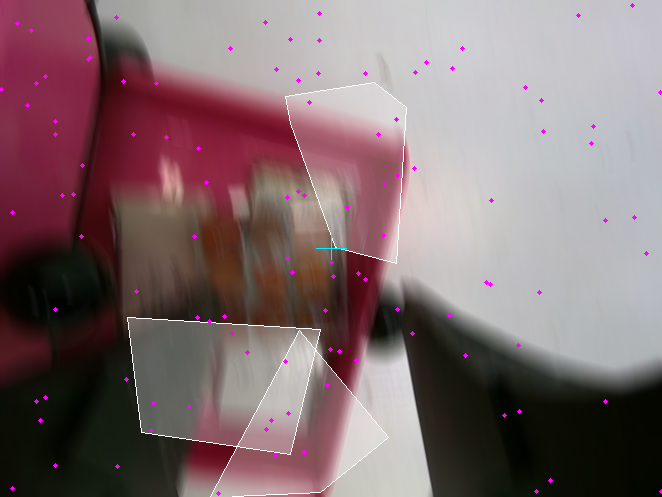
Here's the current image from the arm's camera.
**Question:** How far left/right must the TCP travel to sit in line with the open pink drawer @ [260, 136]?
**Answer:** left: 2.8 centimeters

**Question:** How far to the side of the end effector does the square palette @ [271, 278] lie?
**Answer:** left: 2.0 centimeters

